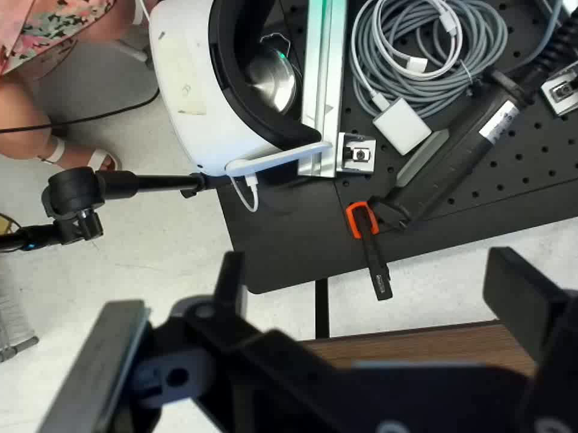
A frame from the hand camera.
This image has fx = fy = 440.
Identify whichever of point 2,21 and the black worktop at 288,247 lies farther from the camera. My answer is point 2,21.
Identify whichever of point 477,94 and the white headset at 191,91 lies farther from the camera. My answer is point 477,94.
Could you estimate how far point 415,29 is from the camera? Point 415,29 sits about 46.3 cm away.
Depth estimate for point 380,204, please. Roughly 44.2 cm from the viewpoint.
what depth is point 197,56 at It's 36.3 cm away.
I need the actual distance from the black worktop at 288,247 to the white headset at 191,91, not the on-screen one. Approximately 22.5 cm.
